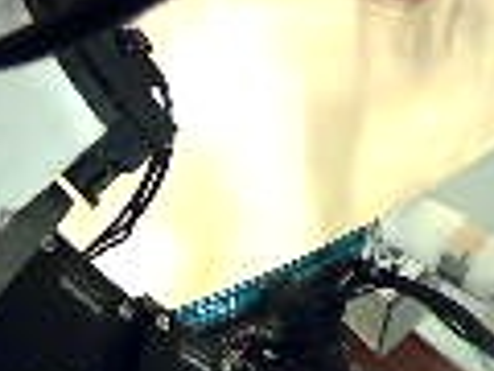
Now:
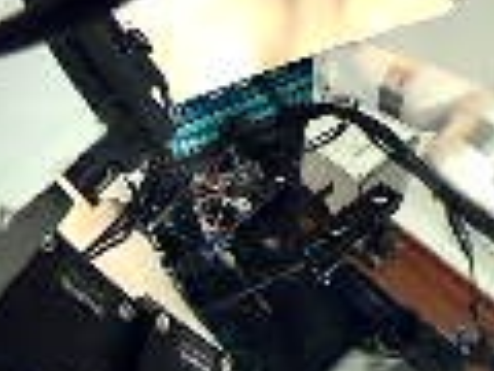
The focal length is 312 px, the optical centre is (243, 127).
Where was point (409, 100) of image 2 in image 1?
[475, 270]
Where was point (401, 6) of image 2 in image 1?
[462, 148]
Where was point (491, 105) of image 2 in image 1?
out of view
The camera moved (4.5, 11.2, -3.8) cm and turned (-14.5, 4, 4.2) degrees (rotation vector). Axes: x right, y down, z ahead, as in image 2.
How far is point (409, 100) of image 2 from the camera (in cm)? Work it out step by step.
In image 1: (475, 270)
Lens distortion: too large to triangulate
Estimated depth ≈ 39.8 cm
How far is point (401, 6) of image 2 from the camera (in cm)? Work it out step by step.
In image 1: (462, 148)
Lens distortion: too large to triangulate
Estimated depth ≈ 50.6 cm
